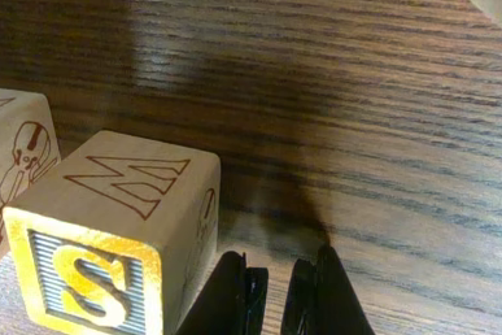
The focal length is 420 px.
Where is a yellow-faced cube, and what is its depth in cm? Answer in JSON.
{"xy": [113, 225], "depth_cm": 7.0}
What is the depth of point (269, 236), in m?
0.10
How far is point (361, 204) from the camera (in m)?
0.09
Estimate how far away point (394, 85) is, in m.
0.08
